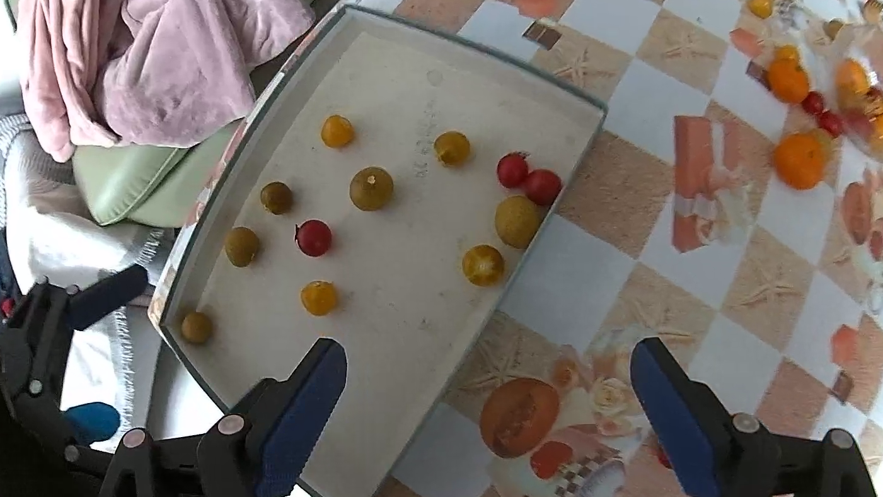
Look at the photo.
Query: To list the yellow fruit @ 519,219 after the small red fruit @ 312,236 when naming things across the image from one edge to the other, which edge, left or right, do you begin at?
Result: left
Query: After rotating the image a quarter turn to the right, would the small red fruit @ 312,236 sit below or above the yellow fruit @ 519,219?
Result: above
